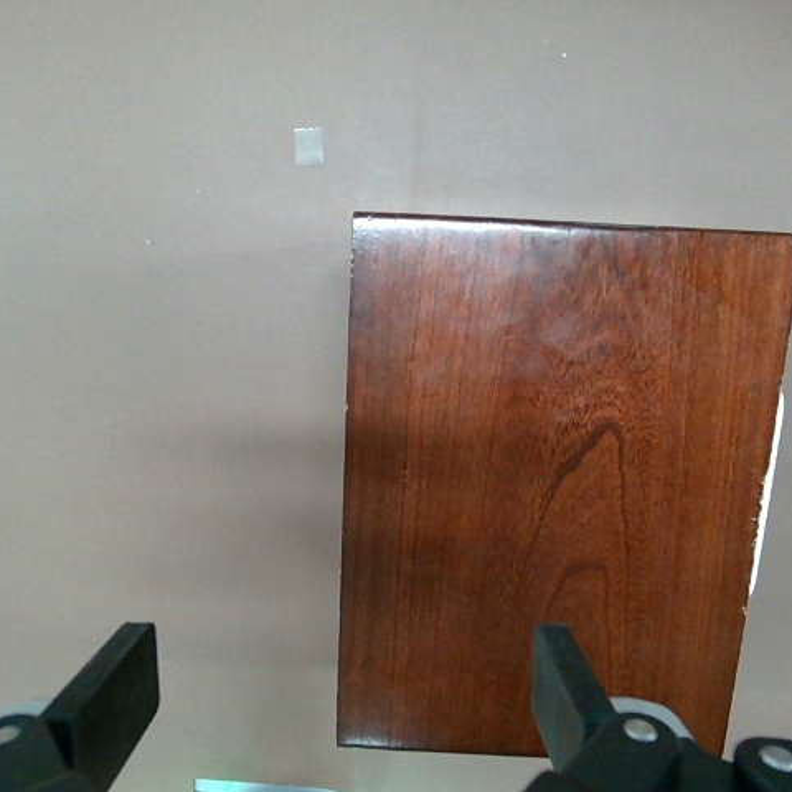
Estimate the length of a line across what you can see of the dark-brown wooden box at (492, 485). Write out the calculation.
Actual size: about 25.2 cm
Opposite edges: (345, 479), (760, 498)
Size in pixels = sqrt((760 - 345)^2 + (498 - 479)^2) = 415 px
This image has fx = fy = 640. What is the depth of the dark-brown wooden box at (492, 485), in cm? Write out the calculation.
Depth = focal length * actual size / size in pixels = 640 * 25.2 / 415 = 38.9 cm
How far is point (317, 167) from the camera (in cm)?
55.7
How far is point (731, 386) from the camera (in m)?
0.37
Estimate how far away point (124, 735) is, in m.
0.13
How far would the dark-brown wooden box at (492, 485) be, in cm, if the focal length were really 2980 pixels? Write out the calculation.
Depth = focal length * actual size / size in pixels = 2980 * 25.2 / 415 = 181.0 cm
